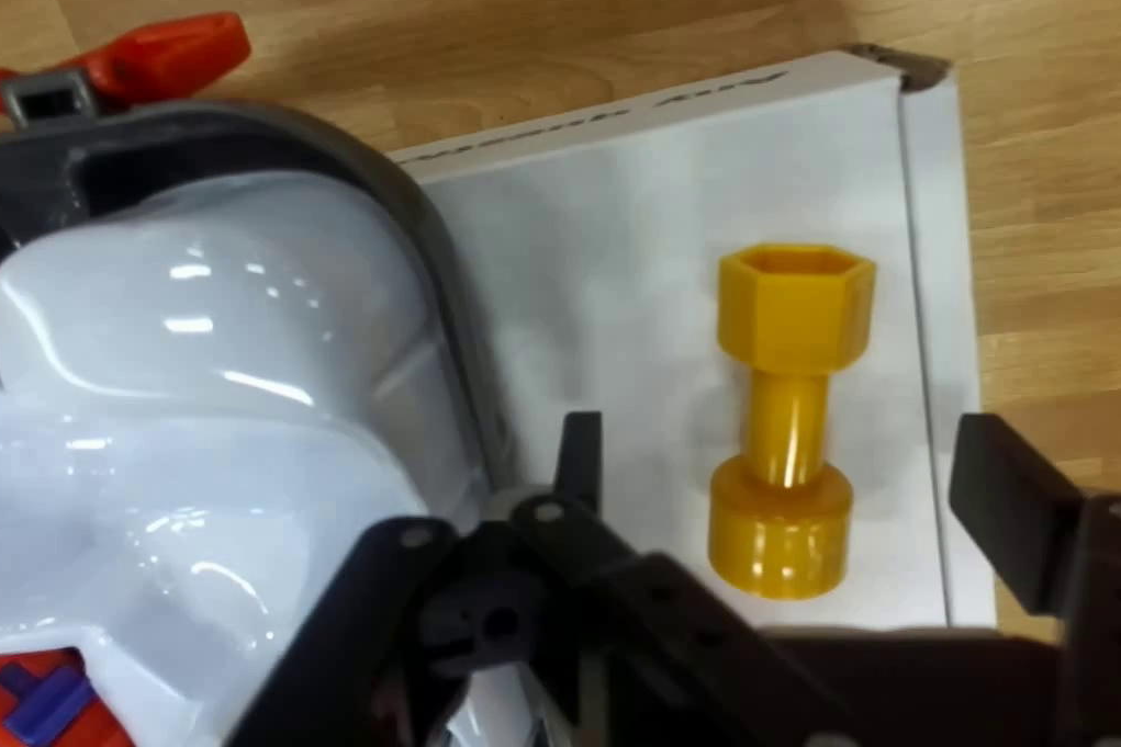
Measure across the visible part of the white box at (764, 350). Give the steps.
Actual size: about 10.2 cm
Endpoints: (499, 373), (975, 332)
Size in pixels = sqrt((975 - 499)^2 + (373 - 332)^2) = 478 px
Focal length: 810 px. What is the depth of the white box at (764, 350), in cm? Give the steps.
Depth = focal length * actual size / size in pixels = 810 * 10.2 / 478 = 17.3 cm
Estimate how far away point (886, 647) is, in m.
0.094
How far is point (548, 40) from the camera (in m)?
0.266
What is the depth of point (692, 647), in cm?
8.5
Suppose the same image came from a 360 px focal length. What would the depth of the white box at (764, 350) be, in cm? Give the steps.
Depth = focal length * actual size / size in pixels = 360 * 10.2 / 478 = 7.7 cm
